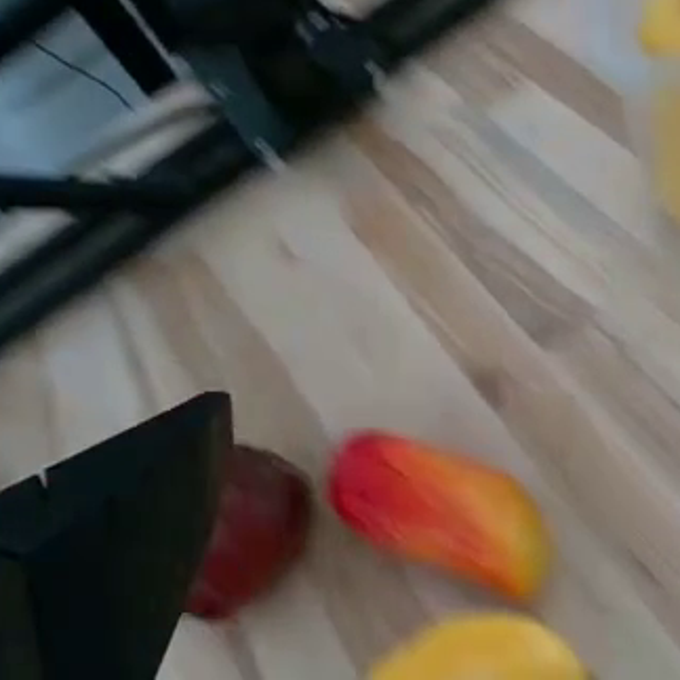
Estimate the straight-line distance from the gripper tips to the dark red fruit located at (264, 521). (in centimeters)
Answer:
The gap is 25.3 centimeters.
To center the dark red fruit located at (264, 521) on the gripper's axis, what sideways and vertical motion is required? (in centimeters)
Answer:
You'd move 8.1 centimeters to the left and 16.1 centimeters down.
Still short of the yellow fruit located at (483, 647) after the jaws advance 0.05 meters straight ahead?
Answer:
yes
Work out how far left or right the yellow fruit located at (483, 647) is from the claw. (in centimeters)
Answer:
Close to 2.0 centimeters to the right.
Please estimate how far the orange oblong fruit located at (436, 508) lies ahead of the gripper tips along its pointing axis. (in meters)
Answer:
Approximately 0.166 meters.
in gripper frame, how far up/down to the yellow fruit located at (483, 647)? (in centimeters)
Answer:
The TCP, moving up or down in the gripper's frame to center on the yellow fruit located at (483, 647), needs to go 17.4 centimeters down.
